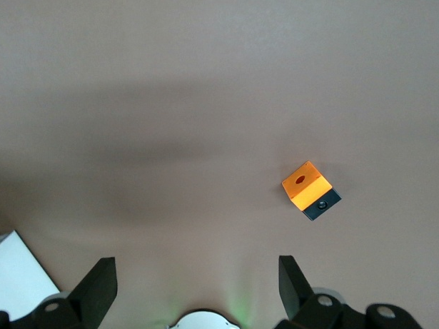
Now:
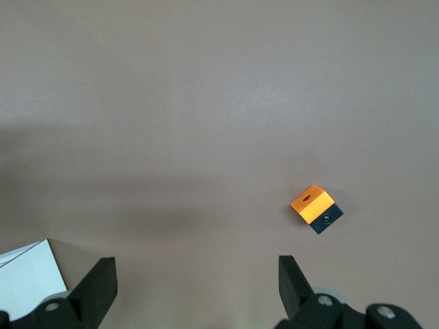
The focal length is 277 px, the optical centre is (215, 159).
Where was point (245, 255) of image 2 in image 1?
[234, 236]
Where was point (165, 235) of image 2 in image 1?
[146, 222]
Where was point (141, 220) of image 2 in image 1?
[117, 208]
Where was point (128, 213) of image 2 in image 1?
[101, 202]
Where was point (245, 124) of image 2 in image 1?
[226, 95]
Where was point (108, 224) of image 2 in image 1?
[82, 214]
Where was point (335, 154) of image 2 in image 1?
[336, 126]
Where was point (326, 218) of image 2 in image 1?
[321, 204]
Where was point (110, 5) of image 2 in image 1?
out of view
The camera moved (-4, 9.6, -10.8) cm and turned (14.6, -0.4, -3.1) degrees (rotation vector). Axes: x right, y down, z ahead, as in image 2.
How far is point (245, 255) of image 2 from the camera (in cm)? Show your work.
Same point in image 1: (234, 236)
Lens distortion: small
Without the rotation = (234, 236) rotated by (-14.6, 0.4, 3.1) degrees = (232, 321)
Disparity in y = 321 - 255 = 66 px
Pixels from centre = 321 - 159 = 162 px
Depth = (focal length · move down - pixels from centre · move ahead) / disparity = (277 · 9.6 - 162 · (-10.8)) / 66 = (2659.2 - (-1749.6)) / 66 = 4408.8 / 66 = 66.8 cm
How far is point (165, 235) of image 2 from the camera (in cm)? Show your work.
Same point in image 1: (146, 222)
Lens distortion: small
Without the rotation = (146, 222) rotated by (-14.6, 0.4, 3.1) degrees = (136, 298)
Disparity in y = 298 - 235 = 63 px
Pixels from centre = 298 - 159 = 139 px
Depth = (focal length · move down - pixels from centre · move ahead) / disparity = (277 · 9.6 - 139 · (-10.8)) / 63 = (2659.2 - (-1501.2)) / 63 = 4160.4 / 63 = 66.0 cm
